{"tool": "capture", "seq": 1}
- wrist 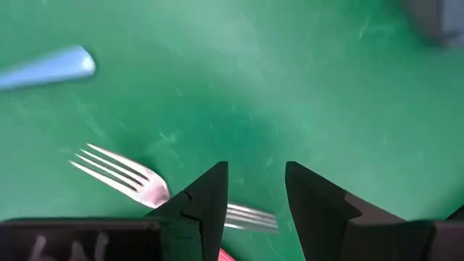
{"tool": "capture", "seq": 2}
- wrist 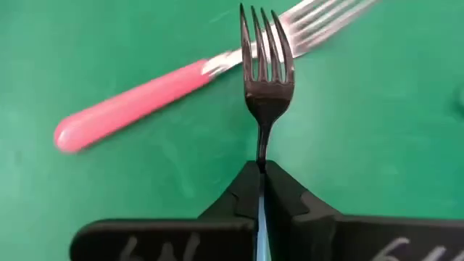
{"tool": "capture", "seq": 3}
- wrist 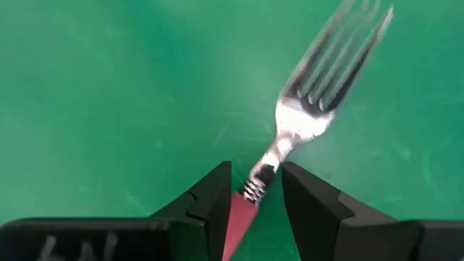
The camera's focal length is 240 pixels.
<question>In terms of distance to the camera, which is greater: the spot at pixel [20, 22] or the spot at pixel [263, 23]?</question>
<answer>the spot at pixel [20, 22]</answer>
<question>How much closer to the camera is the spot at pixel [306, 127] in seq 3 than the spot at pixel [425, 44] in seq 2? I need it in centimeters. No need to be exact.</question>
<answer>3 cm</answer>
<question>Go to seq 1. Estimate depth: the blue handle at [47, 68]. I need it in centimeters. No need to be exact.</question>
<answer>16 cm</answer>
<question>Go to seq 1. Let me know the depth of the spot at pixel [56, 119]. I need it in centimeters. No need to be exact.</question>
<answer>17 cm</answer>
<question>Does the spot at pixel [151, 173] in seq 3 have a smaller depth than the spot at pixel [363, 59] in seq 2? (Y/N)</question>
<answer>Y</answer>
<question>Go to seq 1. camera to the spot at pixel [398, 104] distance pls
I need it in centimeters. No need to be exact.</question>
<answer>17 cm</answer>
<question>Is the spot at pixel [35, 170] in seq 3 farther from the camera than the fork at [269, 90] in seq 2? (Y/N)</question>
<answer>Y</answer>
